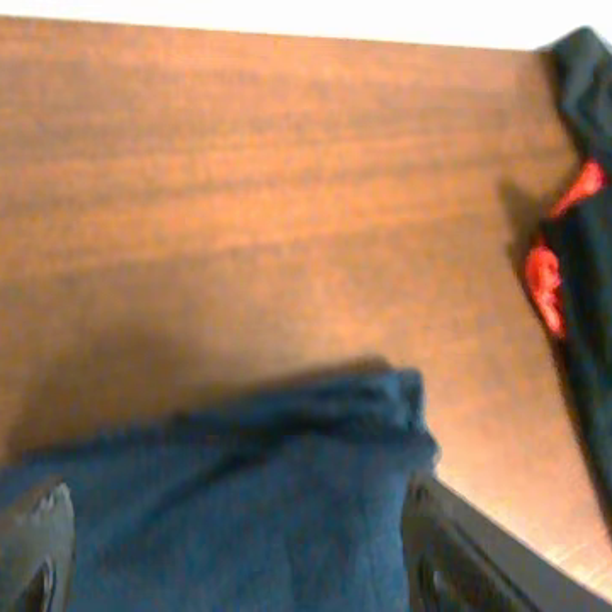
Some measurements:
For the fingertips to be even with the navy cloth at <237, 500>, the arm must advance 13.4 cm.
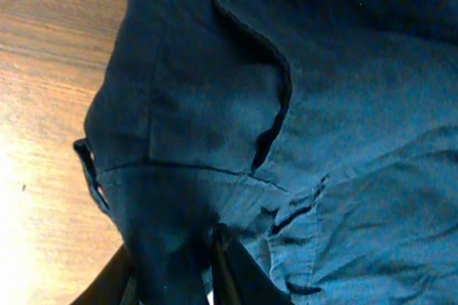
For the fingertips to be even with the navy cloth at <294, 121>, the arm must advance 11.6 cm.
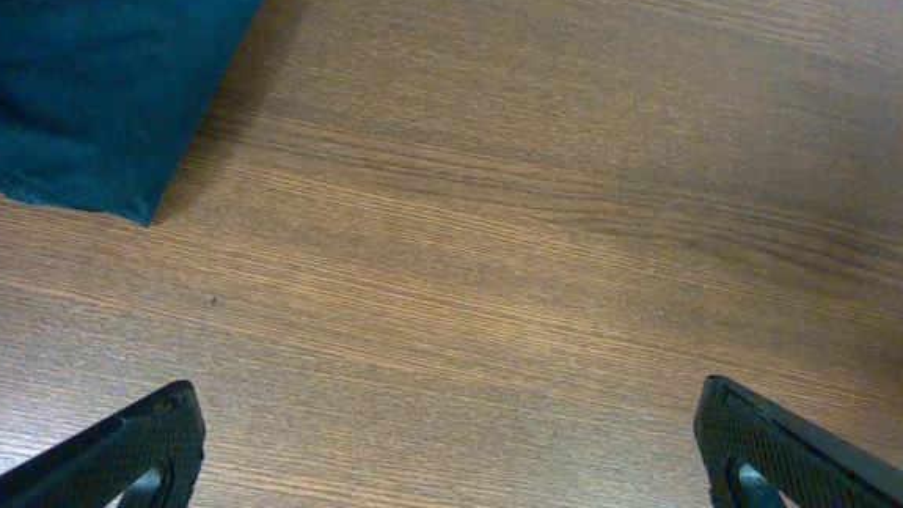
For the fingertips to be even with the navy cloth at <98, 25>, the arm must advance 21.6 cm.
